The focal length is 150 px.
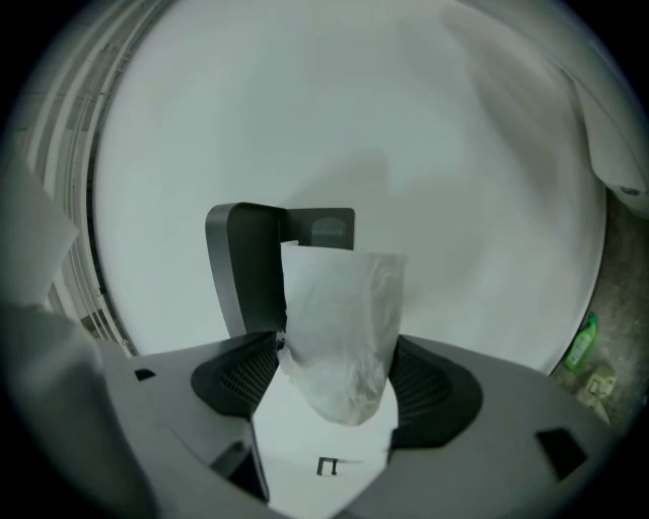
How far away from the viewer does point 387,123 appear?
0.128m

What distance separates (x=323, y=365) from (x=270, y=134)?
23.6 cm

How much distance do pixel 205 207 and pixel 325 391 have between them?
0.272 m

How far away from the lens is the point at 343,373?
0.068 meters

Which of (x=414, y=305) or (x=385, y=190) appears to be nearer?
(x=385, y=190)

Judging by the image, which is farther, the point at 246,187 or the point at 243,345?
the point at 246,187

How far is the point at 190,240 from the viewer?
0.705 ft

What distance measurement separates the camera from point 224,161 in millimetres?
172

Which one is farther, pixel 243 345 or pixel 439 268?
pixel 439 268

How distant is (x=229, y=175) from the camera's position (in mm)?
177

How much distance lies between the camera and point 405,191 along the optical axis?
147 mm

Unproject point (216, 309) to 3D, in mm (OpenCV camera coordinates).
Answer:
(-203, 98, 239)

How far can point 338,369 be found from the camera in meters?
0.069

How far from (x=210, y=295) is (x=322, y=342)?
26.7cm

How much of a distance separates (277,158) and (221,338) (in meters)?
0.341

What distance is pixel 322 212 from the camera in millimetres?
167

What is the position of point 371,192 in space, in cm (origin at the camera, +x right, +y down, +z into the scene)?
(4.9, -7.0, 15.4)
